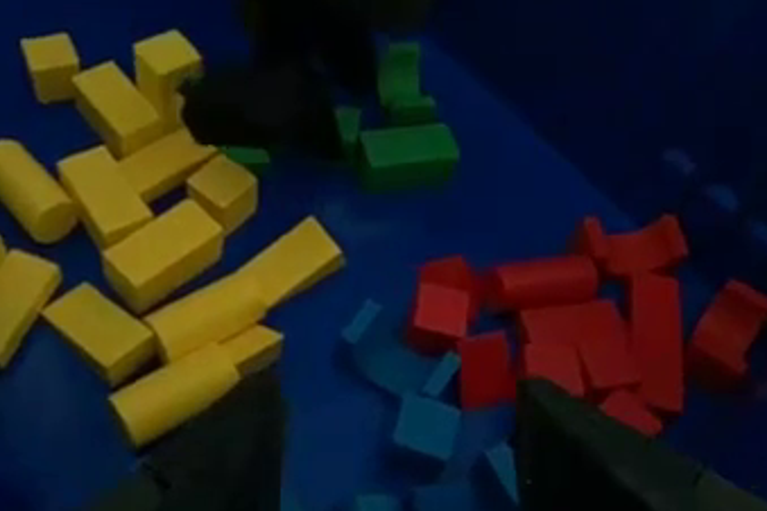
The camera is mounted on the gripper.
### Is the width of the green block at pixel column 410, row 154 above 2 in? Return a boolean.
false

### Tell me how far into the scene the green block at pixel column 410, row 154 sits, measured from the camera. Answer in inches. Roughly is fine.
18 in or so.

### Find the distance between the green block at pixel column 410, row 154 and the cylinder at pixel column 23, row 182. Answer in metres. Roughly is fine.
I get 0.23 m.

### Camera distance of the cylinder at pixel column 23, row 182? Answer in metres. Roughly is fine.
It's 0.41 m away.

